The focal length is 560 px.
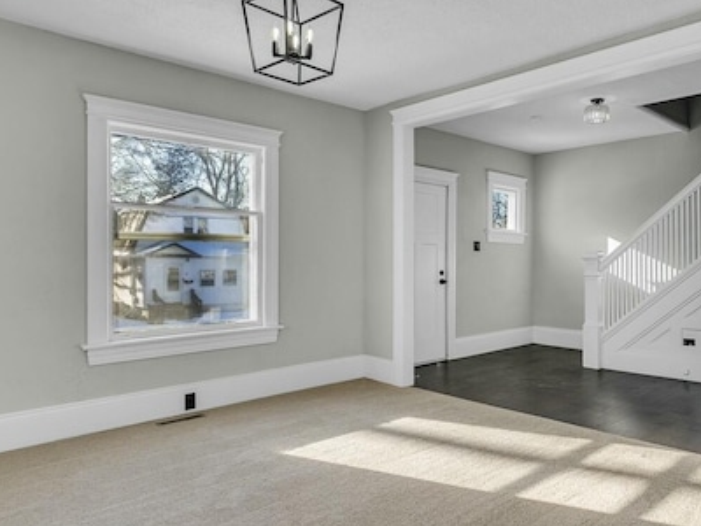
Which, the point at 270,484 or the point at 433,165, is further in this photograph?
the point at 433,165

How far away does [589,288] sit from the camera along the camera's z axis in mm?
5671

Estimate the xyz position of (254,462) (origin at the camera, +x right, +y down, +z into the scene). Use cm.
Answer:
(-53, 114, 332)

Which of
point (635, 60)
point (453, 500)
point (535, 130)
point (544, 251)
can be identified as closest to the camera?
point (453, 500)

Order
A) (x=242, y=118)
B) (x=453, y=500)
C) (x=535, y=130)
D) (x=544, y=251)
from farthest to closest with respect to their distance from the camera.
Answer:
(x=544, y=251) > (x=535, y=130) > (x=242, y=118) > (x=453, y=500)

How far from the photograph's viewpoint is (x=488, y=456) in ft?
10.6

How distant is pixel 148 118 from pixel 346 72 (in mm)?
1468

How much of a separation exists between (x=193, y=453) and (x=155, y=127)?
7.54 feet

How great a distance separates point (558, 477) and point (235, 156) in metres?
3.44

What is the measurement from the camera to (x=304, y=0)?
3.21 m

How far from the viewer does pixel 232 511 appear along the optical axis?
271 cm

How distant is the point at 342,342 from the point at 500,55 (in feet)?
9.53

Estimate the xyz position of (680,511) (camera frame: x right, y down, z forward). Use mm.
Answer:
(1525, 1149, 2405)

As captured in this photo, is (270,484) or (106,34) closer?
(270,484)

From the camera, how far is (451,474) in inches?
118

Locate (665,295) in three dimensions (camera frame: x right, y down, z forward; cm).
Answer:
(306, 32, 509)

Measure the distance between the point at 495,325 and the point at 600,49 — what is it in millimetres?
4140

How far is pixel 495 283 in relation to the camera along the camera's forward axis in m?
7.02

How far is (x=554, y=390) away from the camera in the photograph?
4.78m

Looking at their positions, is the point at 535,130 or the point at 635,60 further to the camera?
the point at 535,130

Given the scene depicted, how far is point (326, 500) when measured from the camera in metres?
2.75

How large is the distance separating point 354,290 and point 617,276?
109 inches

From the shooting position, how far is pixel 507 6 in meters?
3.12
